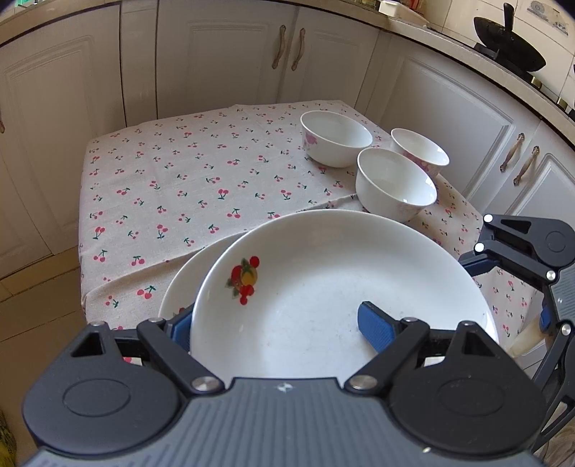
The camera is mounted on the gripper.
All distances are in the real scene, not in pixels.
How far is the spot at pixel x=484, y=83 away from the spot at pixel x=400, y=328?
Straight line: 32.2 in.
Identify the one closer to the camera: the spot at pixel x=484, y=83 or the spot at pixel x=139, y=53.
The spot at pixel x=139, y=53 is nearer the lens.
Say how far the spot at pixel x=122, y=166 is from the spot at pixel x=139, y=53.
Roughly 14.3 in in a straight line.
Where along the depth axis is the spot at pixel x=400, y=328, counting from the camera?
It's about 4.0 in away.
What distance separates the spot at pixel x=442, y=209 from the camera?
Approximately 14.3 in.
Depth reading at the spot at pixel x=122, y=166?
Around 11.9 in.
